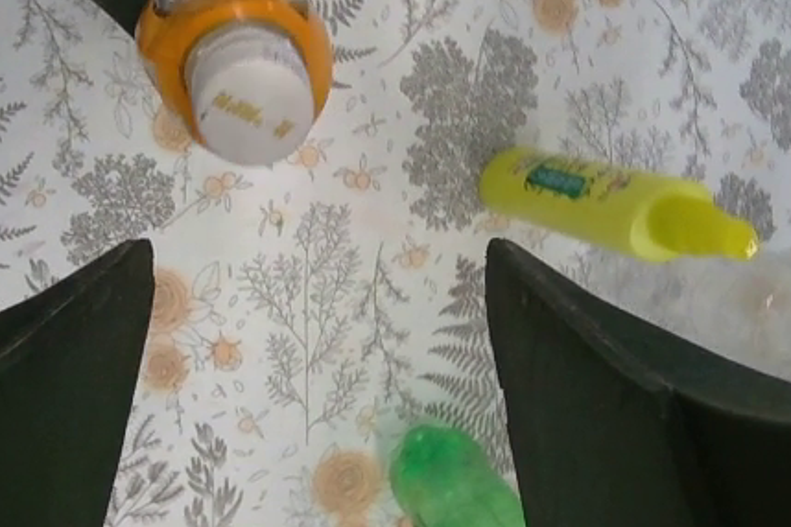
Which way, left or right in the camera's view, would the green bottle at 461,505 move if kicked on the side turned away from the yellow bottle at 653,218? right
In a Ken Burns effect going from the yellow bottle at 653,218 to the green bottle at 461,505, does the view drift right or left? left
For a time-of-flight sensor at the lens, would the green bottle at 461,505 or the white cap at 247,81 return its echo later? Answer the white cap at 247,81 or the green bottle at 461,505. the green bottle
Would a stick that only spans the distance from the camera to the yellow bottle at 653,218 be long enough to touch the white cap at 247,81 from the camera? yes
